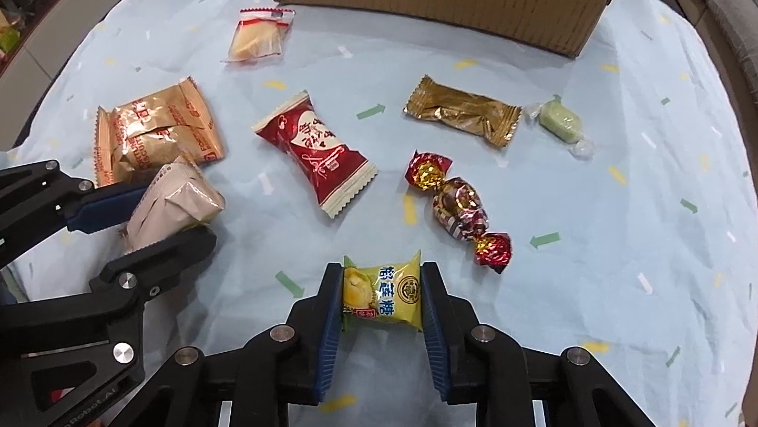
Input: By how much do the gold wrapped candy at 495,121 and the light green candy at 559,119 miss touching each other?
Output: 14 mm.
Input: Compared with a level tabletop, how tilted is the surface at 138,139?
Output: 34 degrees.
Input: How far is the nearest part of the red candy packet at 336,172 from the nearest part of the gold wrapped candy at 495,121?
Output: 35 mm.
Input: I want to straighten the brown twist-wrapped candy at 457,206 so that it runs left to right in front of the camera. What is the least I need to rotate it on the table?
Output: 56 degrees.
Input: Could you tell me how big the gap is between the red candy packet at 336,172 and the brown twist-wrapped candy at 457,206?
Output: 16 mm.
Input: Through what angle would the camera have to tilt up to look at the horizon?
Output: 70 degrees.
